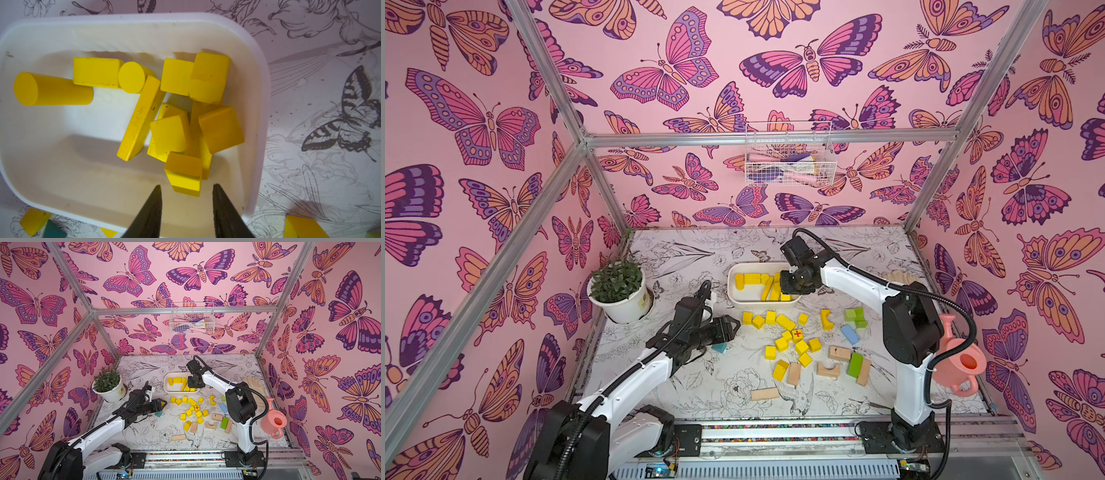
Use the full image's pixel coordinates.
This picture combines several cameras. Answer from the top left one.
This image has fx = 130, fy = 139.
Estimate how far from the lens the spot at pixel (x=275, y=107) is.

14.5 centimetres.

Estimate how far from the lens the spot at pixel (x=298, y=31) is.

13.5 centimetres.

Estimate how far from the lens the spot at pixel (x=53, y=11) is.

18.4 centimetres.

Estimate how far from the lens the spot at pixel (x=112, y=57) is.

16.1 centimetres.

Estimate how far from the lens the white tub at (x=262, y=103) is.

8.7 centimetres.

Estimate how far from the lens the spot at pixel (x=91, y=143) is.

18.9 centimetres.

